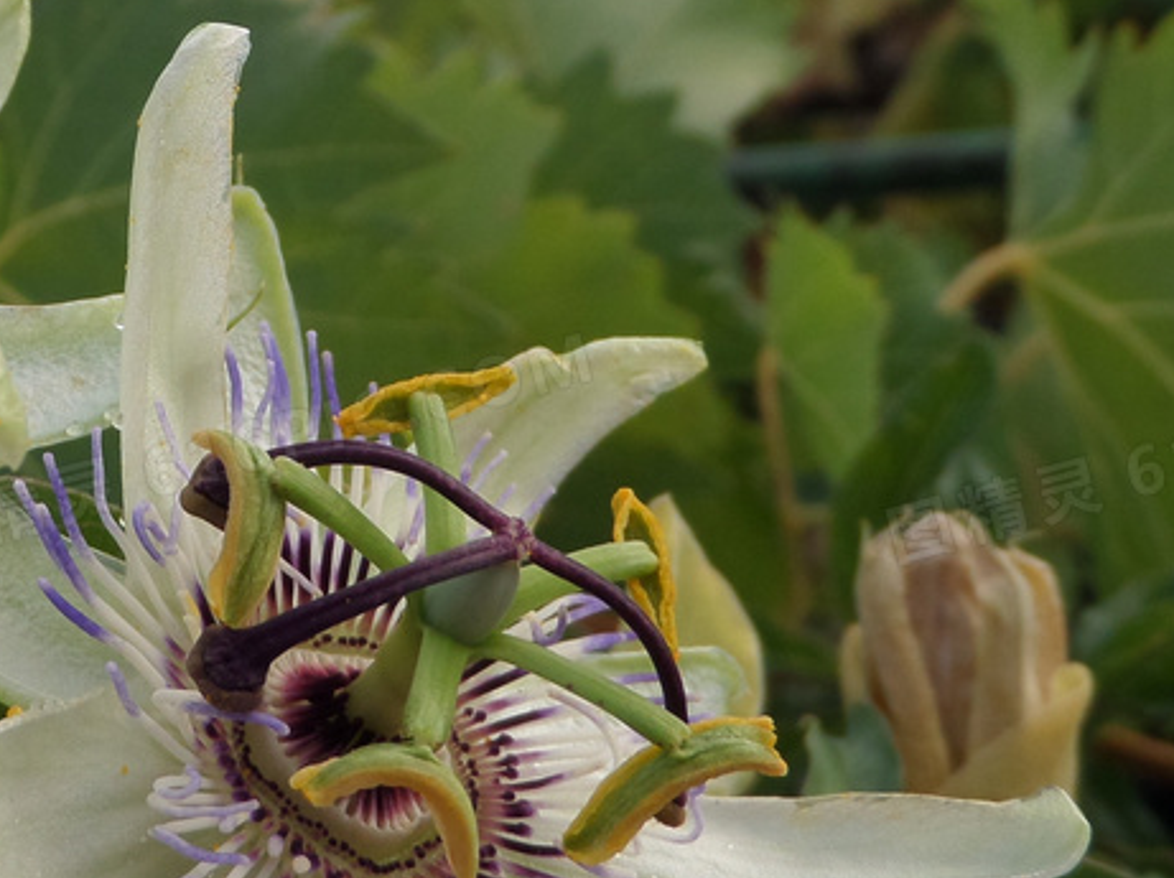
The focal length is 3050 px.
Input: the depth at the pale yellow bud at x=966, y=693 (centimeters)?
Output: Looks like 22.9 cm.
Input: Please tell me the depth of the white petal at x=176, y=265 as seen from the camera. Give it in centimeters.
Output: 18.5 cm, roughly.
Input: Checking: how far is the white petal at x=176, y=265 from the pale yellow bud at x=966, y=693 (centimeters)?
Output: About 8.1 cm.
